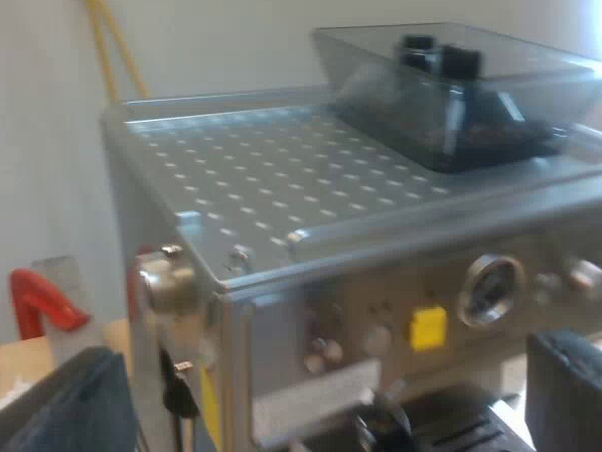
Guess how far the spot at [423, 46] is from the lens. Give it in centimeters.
44.7
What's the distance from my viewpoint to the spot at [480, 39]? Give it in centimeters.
52.9
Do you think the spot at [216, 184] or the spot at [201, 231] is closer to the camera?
spot at [201, 231]
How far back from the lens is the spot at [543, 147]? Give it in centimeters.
40.4
